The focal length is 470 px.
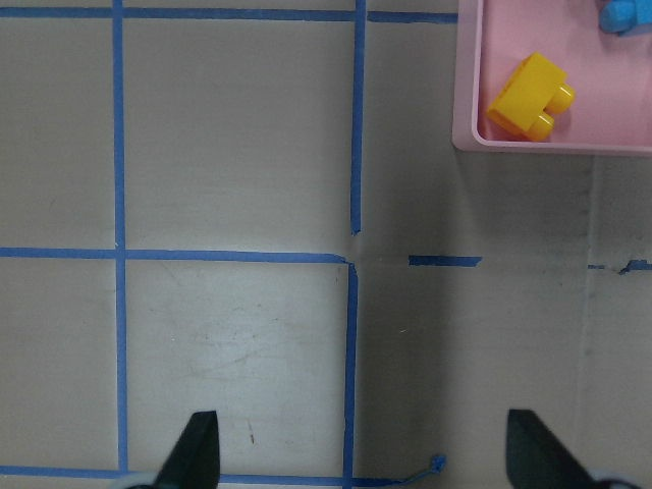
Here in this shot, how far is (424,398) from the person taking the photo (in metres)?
0.496

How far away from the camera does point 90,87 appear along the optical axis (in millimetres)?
469

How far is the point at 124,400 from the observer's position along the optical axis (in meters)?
0.502

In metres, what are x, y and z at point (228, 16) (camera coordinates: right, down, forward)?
(-0.100, -0.222, 0.461)

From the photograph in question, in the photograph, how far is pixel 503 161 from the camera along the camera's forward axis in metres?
0.472

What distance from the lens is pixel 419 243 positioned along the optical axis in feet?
1.578

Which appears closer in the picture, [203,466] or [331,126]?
[203,466]

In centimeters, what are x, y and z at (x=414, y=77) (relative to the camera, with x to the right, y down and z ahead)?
(8.3, -16.4, 46.5)

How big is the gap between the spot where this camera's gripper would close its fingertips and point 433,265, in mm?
337

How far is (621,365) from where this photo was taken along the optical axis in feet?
1.606

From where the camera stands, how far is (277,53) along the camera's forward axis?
46.4 cm

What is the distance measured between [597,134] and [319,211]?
285 millimetres

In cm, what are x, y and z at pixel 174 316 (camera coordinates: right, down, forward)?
(-16.3, 7.6, 49.2)

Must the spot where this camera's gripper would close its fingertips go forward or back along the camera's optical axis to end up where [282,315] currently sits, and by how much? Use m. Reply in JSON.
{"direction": "forward", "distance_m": 0.329}

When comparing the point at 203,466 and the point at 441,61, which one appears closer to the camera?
the point at 203,466

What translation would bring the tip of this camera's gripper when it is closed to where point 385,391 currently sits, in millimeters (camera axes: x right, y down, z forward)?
(46, 97, 335)

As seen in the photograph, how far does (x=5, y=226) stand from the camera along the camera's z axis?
48.4 cm

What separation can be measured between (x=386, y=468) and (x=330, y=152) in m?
0.339

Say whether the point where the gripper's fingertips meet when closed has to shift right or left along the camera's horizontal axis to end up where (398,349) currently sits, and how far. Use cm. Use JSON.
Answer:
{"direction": "right", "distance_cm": 5.9}

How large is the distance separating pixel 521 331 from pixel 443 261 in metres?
0.109

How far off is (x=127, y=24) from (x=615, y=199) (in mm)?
516

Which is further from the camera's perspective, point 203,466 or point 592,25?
point 592,25

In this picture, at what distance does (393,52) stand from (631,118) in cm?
24.3

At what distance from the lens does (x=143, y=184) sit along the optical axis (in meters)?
0.479

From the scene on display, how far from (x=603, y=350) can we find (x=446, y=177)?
0.801 feet
